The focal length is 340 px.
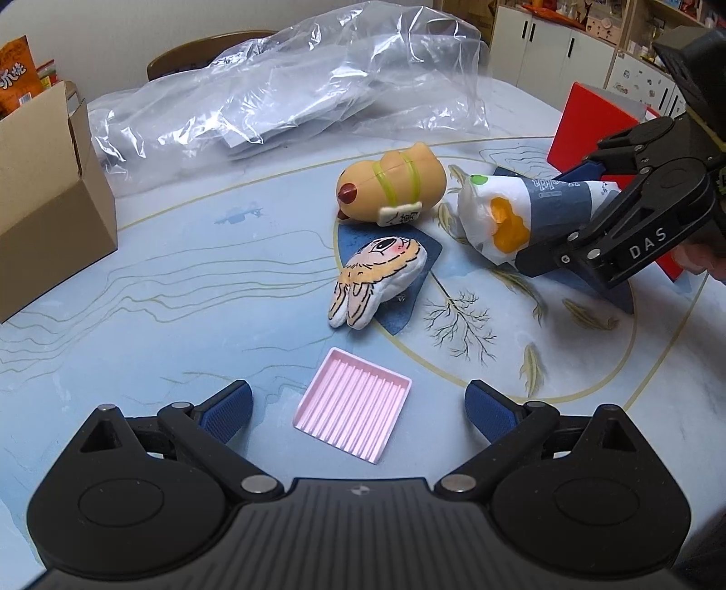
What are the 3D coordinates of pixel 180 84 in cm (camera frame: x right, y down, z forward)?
(-18.7, -22.8, 26.5)

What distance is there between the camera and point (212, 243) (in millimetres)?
218

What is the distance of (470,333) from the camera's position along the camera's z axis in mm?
185

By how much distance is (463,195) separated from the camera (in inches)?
7.84

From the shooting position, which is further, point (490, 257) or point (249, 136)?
point (249, 136)

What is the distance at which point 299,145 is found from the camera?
0.999ft

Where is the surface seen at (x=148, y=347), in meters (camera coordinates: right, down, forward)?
(-0.121, 0.026, 0.167)

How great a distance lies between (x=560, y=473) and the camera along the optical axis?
56 mm

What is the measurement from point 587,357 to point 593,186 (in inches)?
4.24

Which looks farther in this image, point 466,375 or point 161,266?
point 161,266

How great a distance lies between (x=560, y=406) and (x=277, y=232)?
21.0cm

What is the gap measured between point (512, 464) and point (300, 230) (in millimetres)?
199

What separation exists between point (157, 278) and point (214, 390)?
9.5cm

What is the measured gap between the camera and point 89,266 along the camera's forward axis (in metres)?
0.202

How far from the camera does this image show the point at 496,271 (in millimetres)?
216

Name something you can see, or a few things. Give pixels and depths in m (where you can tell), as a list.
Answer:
- pink ribbed tray (354,404): 0.152 m
- large crumpled clear plastic bag (295,91)
- cardboard box (46,191)
- orange toy (390,186): 0.204 m
- pack (513,213): 0.177 m

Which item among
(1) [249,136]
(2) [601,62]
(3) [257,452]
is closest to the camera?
(3) [257,452]

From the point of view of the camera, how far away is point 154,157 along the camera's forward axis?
9.67 inches
